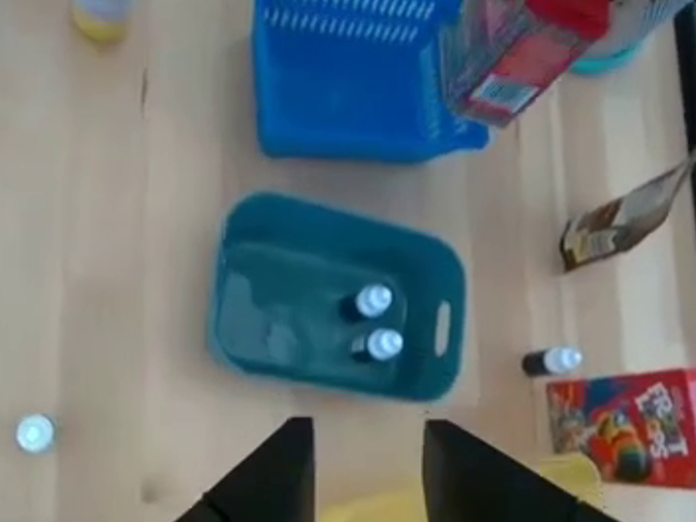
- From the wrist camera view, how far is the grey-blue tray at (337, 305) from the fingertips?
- ~12.7 in
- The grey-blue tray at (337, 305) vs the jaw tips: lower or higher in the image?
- higher
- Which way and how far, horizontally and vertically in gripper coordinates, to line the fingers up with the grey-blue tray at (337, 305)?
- right by 0.1 in, down by 2.9 in
